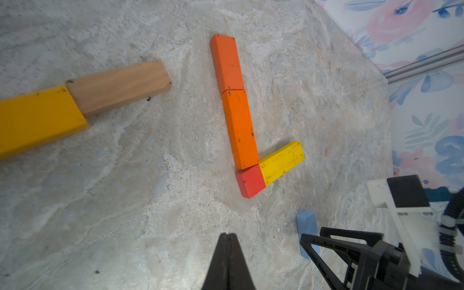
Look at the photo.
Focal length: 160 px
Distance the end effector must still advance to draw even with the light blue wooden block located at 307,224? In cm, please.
Moving straight along its axis, the tool tip reaches the level of the light blue wooden block located at 307,224 after 10.8 centimetres.
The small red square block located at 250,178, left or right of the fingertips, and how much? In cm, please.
The horizontal offset in the image from the tool tip to the small red square block located at 250,178 is 2.6 centimetres right.
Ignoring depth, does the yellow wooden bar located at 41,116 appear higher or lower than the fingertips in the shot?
The yellow wooden bar located at 41,116 is higher in the shot.
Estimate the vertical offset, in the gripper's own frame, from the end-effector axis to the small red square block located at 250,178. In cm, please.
The up/down move of the end effector in its own frame that lines it up with the small red square block located at 250,178 is 3.2 centimetres down.
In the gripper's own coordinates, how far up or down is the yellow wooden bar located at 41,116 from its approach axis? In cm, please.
In the tool frame, the vertical correction needed to align with the yellow wooden bar located at 41,116 is 5.7 centimetres up.
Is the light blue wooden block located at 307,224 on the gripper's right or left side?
The light blue wooden block located at 307,224 is positioned to the gripper's right.
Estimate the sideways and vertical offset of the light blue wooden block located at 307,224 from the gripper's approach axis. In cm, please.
To center the light blue wooden block located at 307,224 on the tool axis, the gripper moves 11.9 centimetres right and 12.0 centimetres down.
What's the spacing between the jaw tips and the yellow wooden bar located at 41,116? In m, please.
The separation between the fingertips and the yellow wooden bar located at 41,116 measures 0.144 metres.
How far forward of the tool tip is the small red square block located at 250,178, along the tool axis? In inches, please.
Along the gripper's pointing direction, the small red square block located at 250,178 lies ahead of the fingertips by 3.8 inches.
